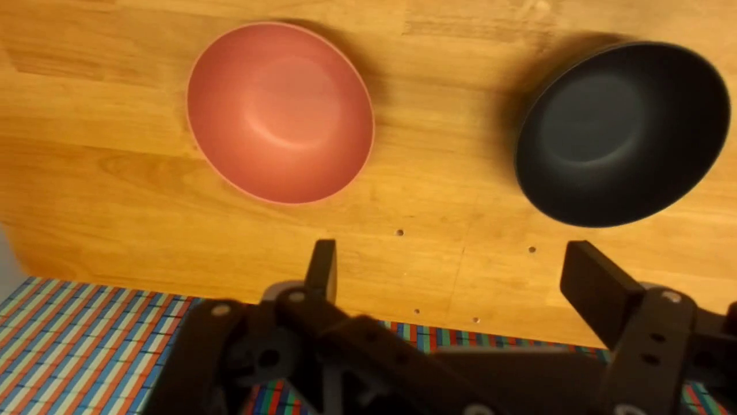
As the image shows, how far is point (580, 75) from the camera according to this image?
400mm

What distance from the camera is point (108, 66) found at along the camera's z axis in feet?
1.426

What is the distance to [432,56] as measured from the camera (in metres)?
0.404

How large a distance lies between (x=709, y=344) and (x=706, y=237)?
0.480 metres

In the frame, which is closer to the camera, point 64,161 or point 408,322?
point 64,161

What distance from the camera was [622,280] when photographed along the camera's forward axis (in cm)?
12.7

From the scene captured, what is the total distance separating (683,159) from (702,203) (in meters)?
0.100

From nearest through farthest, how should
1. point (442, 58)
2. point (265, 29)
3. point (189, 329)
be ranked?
point (189, 329) < point (265, 29) < point (442, 58)

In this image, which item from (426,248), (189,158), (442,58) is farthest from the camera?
(426,248)

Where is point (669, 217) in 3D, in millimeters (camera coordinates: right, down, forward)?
(338, 9, 478)

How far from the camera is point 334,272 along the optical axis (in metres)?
0.149

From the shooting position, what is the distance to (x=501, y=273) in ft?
1.763

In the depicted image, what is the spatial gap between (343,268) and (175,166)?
0.782ft

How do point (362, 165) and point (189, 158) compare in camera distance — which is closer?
point (362, 165)

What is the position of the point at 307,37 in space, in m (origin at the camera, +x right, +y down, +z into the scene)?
(-0.056, -0.156, 0.383)

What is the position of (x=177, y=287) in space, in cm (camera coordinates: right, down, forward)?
(-27.4, 11.1, 59.9)

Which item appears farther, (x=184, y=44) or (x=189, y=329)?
(x=184, y=44)

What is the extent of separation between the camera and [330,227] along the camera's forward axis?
52.1 cm

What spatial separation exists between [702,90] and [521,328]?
359 mm

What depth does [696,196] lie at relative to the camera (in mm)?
459

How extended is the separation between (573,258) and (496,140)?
310mm

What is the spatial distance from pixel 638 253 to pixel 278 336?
52.6 cm

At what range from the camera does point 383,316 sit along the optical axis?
1.959 feet
